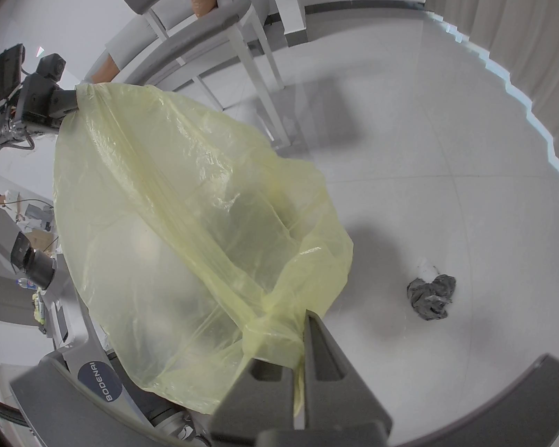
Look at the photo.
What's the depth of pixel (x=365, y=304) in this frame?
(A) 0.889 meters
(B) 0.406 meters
(B)
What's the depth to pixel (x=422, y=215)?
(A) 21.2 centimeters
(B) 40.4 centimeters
(B)
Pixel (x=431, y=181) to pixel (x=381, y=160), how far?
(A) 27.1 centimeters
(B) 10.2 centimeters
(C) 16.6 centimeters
(C)
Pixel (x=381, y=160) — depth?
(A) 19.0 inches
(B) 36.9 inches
(A)
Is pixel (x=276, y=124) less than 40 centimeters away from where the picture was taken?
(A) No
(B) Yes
(A)
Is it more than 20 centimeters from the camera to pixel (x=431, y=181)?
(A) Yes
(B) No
(A)
